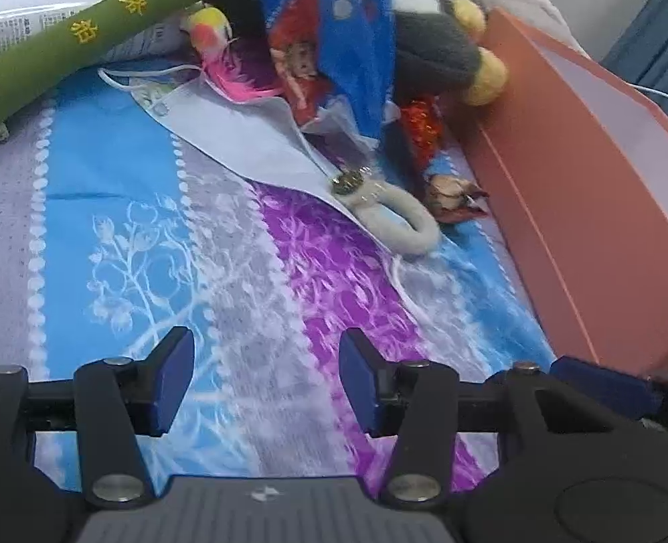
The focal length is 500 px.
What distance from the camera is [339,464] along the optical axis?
20.9cm

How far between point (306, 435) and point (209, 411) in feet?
0.144

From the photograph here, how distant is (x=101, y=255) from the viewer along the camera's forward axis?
21.8cm

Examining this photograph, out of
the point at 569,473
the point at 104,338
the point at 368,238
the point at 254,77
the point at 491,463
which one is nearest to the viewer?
the point at 569,473

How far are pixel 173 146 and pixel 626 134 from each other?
56.8 centimetres

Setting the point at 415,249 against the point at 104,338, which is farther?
the point at 415,249

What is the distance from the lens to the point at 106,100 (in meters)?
0.275

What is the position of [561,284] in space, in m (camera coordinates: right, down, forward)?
(0.159, 0.012, 0.323)

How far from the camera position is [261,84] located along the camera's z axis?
329 millimetres

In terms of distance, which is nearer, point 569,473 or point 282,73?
point 569,473

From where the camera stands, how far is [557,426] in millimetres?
89

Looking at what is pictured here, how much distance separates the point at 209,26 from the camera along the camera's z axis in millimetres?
289

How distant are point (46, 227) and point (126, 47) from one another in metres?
0.149

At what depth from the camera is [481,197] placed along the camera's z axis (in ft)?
1.210

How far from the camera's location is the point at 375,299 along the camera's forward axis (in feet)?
0.900

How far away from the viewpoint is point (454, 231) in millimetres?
354

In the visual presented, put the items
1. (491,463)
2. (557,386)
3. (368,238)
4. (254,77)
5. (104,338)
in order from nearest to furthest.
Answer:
(557,386), (104,338), (491,463), (368,238), (254,77)

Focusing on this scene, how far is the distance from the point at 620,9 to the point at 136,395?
263.1 cm

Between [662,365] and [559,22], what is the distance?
107.0cm

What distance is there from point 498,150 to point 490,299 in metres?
0.161

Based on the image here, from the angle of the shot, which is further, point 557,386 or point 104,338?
point 104,338

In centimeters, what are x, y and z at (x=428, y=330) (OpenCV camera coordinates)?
(5.4, 3.3, 27.8)

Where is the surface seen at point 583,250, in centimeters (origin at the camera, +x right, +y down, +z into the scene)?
(17.0, -1.1, 31.2)
